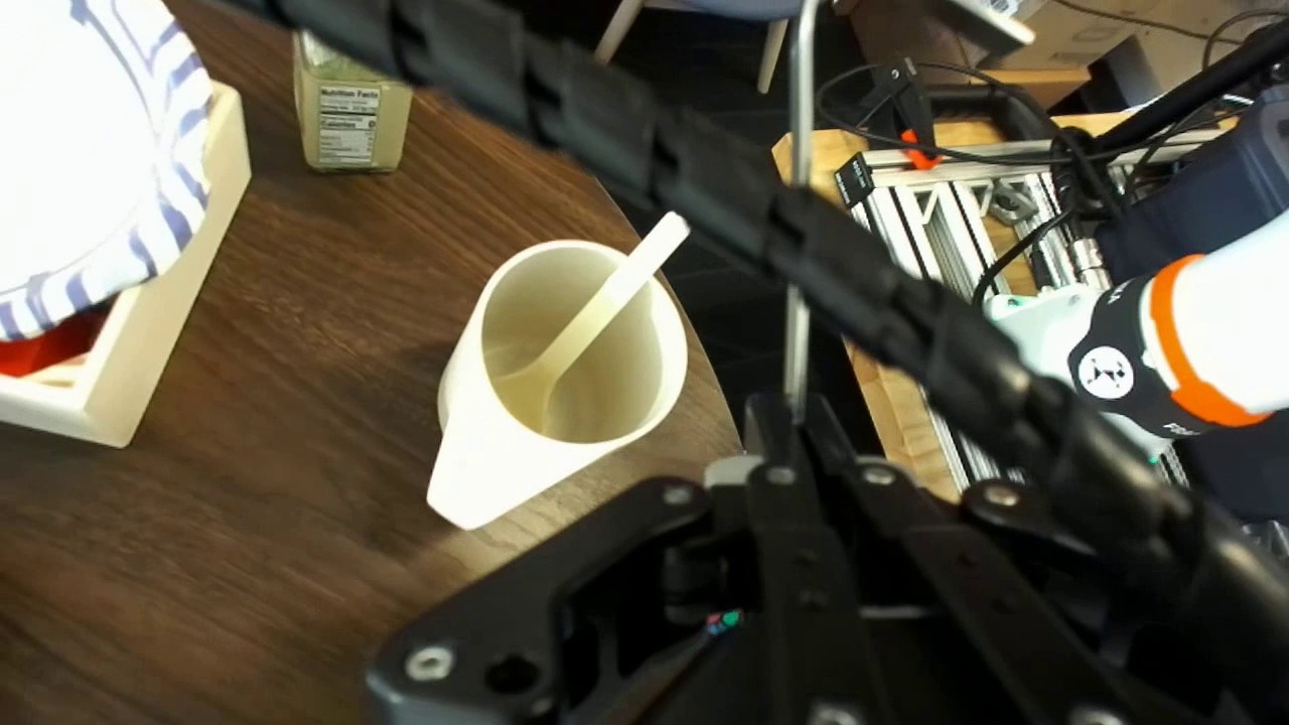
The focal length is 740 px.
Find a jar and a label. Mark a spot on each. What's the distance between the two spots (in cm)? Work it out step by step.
Jar: at (392, 120), depth ≈ 32.2 cm
Label: at (347, 124), depth ≈ 31.8 cm
Gap in the image plane ≈ 1.8 cm
Depth gap = 32.2 - 31.8 = 0.4 cm
Distance = sqrt(gap in the image plane^2 + depth gap^2) = sqrt(1.8^2 + 0.4^2) = 1.8 cm
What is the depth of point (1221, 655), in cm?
9.2
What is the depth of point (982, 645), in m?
0.081
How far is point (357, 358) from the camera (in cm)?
33.2
